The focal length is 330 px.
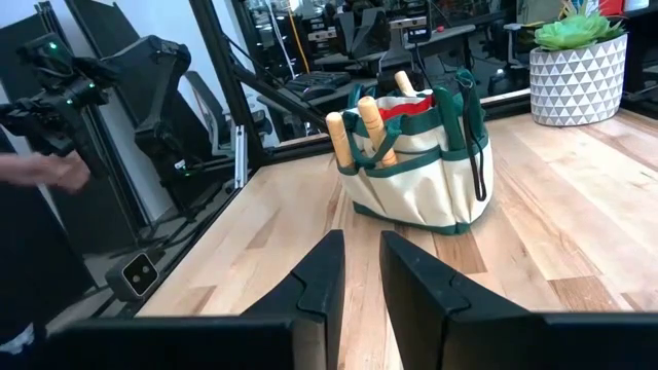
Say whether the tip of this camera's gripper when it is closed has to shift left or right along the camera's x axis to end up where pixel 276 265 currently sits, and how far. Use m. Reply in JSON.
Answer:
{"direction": "left", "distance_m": 0.087}

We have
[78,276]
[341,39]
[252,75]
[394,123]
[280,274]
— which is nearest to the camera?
[394,123]

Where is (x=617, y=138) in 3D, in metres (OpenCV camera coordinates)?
(0.415, -0.071, 0.489)

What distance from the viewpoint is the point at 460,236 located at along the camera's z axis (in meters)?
0.381

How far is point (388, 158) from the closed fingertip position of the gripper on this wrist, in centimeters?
24.2

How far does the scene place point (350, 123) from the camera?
37.3 cm

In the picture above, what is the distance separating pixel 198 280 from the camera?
0.438 meters

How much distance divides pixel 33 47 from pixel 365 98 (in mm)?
651

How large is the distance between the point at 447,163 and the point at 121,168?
304.7 centimetres

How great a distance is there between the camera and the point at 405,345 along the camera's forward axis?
0.081 meters

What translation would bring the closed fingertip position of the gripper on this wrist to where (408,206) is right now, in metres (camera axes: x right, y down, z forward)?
(0.069, 0.004, 0.261)

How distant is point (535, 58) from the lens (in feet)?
1.882

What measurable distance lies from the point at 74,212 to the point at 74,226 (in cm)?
11.7

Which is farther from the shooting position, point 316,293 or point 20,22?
point 20,22

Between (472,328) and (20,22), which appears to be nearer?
(472,328)

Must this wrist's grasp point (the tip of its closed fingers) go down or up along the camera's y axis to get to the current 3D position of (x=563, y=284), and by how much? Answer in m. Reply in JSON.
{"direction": "down", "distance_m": 0.067}

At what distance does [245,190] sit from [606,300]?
23.72 inches

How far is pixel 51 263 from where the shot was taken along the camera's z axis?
6.644 ft

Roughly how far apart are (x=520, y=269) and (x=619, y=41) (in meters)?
0.440

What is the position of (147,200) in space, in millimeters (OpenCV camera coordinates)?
(-1665, 132, 2923)

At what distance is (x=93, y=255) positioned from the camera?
270.3 cm

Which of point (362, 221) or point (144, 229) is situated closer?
point (362, 221)

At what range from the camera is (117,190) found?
8.744 ft

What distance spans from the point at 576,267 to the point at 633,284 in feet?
0.129

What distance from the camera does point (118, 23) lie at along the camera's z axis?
294.7cm

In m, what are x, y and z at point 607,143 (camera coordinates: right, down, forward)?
(0.396, -0.062, 0.485)

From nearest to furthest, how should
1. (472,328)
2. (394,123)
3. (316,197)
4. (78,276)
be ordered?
(472,328)
(394,123)
(316,197)
(78,276)
